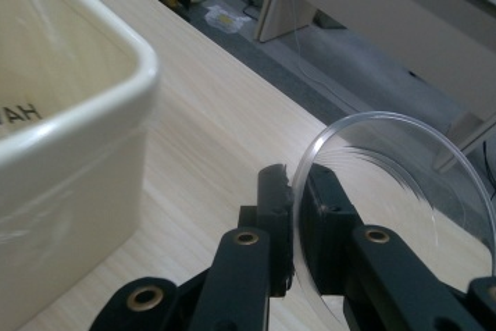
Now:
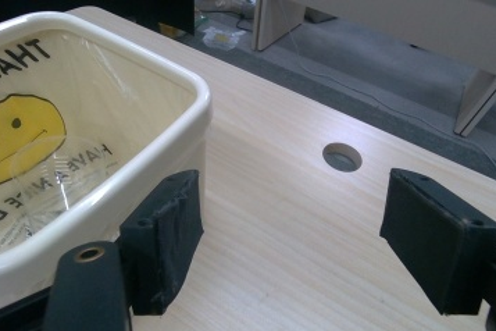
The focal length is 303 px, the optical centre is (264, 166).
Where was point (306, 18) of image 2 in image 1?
[314, 21]
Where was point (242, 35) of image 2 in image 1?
[246, 21]
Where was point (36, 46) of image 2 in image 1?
out of view
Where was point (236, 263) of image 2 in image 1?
hidden
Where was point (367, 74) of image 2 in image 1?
[362, 91]
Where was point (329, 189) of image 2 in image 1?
hidden
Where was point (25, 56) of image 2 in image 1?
out of view
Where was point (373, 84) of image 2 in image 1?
[365, 102]
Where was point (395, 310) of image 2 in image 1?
out of view
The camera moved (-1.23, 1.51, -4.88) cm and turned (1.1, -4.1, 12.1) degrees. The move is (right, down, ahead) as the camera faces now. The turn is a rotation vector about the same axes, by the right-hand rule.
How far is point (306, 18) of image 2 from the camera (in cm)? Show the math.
Same point in image 1: (314, 21)
Lens distortion: small
With the camera's turn undone = (314, 21) rotated by (-1.1, 4.1, -12.1) degrees = (305, 17)
Parallax in x = 305 − 306 = -1 px, too small to triangulate
Depth ≈ 205.7 cm
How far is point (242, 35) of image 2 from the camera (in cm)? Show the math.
Same point in image 1: (246, 21)
Lens distortion: small
With the camera's turn undone = (246, 21) rotated by (-1.1, 4.1, -12.1) degrees = (239, 33)
Parallax in x = 239 − 242 = -3 px, too small to triangulate
Depth ≈ 180.1 cm
